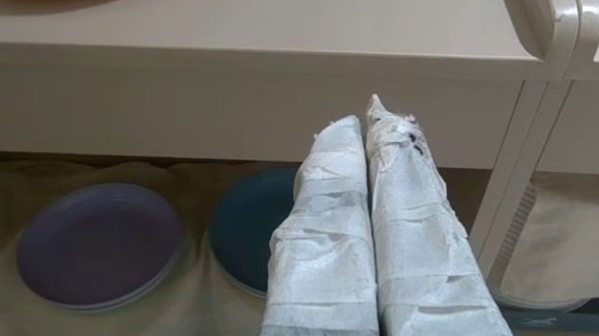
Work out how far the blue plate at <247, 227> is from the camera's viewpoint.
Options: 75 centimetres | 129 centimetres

75 centimetres

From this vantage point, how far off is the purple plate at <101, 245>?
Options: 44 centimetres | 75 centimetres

75 centimetres

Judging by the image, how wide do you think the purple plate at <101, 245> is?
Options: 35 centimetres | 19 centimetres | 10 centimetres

19 centimetres

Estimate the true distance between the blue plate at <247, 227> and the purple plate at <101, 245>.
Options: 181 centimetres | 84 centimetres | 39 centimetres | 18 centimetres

18 centimetres

